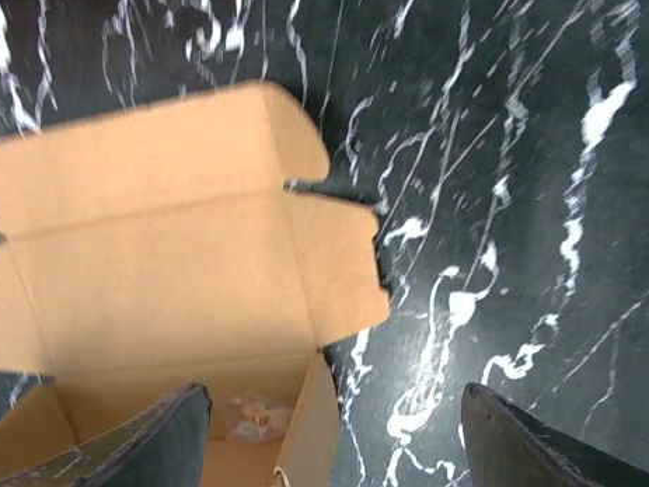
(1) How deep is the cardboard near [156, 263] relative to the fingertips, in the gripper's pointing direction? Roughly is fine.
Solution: 143 millimetres
